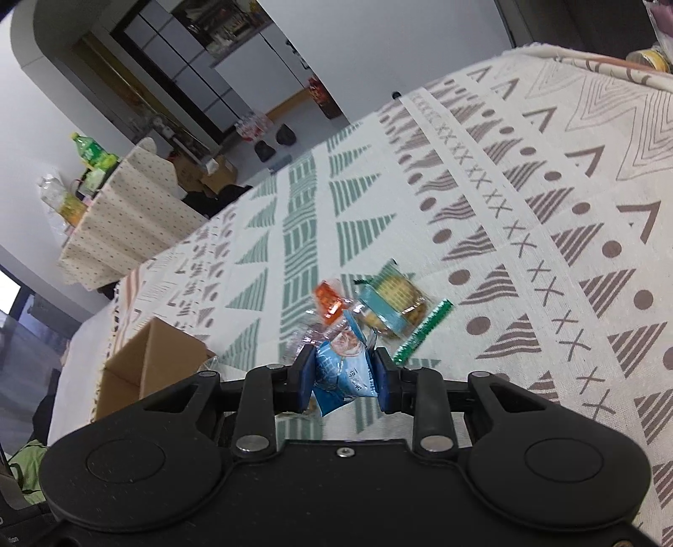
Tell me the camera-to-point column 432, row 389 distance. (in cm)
roughly 8.2 cm

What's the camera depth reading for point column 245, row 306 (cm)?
roughly 38.2 cm

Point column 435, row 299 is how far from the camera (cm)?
roughly 24.1 cm

